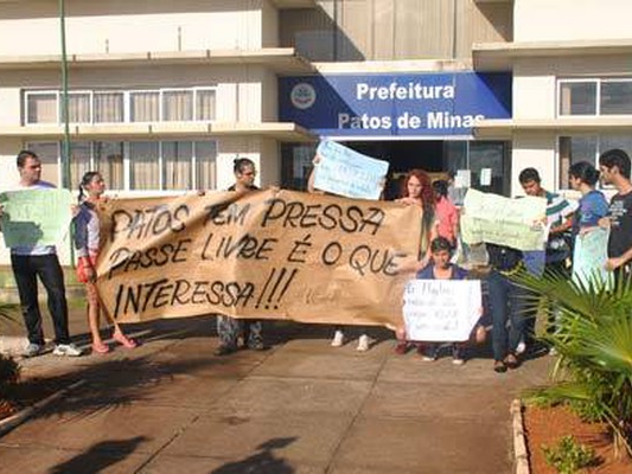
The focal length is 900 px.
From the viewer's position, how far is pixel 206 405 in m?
7.00

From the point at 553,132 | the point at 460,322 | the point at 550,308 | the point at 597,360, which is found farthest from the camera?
the point at 553,132

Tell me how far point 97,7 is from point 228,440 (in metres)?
15.4

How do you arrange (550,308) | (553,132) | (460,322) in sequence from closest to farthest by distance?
(550,308)
(460,322)
(553,132)

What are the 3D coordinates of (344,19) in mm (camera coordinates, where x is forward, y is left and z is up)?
(20626, -650, 4971)

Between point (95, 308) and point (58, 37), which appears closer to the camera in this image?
point (95, 308)

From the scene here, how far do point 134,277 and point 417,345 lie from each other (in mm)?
2869

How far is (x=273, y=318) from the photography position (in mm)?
8796

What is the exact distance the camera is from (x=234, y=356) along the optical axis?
877 centimetres

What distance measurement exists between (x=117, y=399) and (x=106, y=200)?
250 cm

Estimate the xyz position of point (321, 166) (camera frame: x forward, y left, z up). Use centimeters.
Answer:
(901, -6, 70)

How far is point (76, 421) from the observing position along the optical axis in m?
6.64

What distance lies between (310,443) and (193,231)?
3.52 m

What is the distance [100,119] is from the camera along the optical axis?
19.8 m

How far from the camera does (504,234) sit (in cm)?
811

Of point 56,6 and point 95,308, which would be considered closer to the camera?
point 95,308

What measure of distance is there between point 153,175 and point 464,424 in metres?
14.3

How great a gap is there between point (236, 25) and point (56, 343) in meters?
11.6

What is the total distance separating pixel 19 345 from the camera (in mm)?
9010

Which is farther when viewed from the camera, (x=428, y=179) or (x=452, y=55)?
(x=452, y=55)

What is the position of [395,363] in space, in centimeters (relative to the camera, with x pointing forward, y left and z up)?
(833, -73, -116)

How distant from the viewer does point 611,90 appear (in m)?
17.4

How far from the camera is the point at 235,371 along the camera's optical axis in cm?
812
